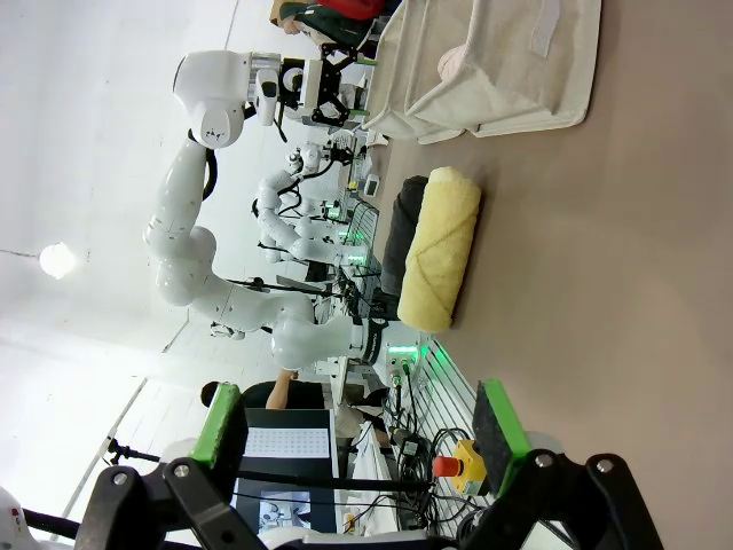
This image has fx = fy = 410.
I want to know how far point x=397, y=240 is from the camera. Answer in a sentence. Seen from the camera, point x=397, y=240 lies at a depth of 28.4 inches.
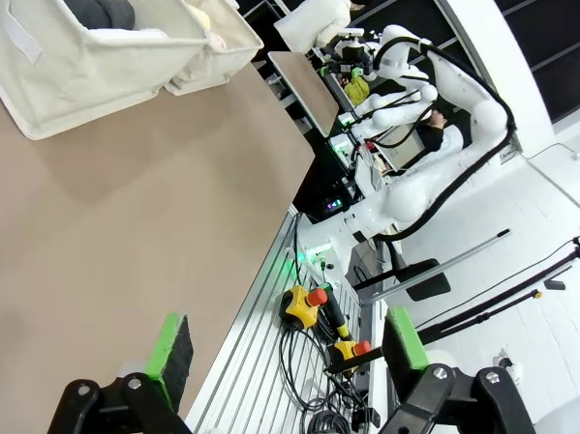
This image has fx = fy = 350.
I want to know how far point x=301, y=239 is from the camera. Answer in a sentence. Seen from the camera, point x=301, y=239 lies at a depth of 41.6 inches.
